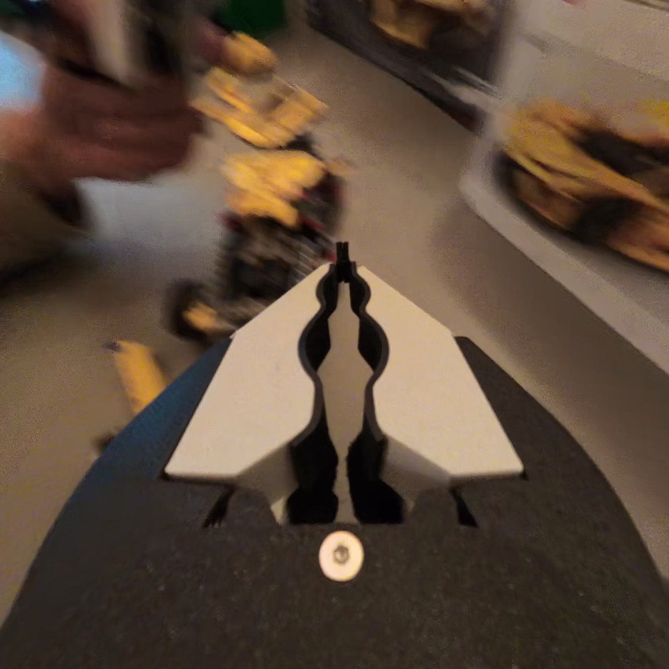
<question>How far from point x=635, y=403 is the blurred yellow-and-black brick model @ x=271, y=229 in millimeters?</question>
<answer>approx. 270 millimetres</answer>
<question>distance camera the blurred yellow-and-black brick model @ x=271, y=229
Answer in millimeters.</question>
<answer>approx. 267 millimetres</answer>
<question>Give me the depth of point x=491, y=118. Answer in millimeters.</question>
<answer>approx. 248 millimetres</answer>
<question>Could you work out the distance between point x=170, y=365 and point x=218, y=233 in millimeters?</question>
<answer>approx. 130 millimetres</answer>
<question>Depth check: which is nearer the camera, point x=218, y=233 or point x=635, y=403?</question>
<answer>point x=635, y=403</answer>
<question>Length of the straight line joining point x=506, y=0 and point x=491, y=118 in millimeters?</question>
<answer>approx. 115 millimetres</answer>
